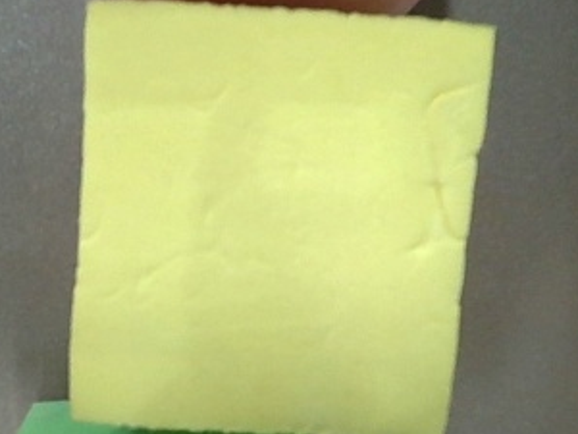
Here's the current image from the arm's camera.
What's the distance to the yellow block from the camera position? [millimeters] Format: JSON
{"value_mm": 108}

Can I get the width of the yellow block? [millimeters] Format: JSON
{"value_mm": 57}

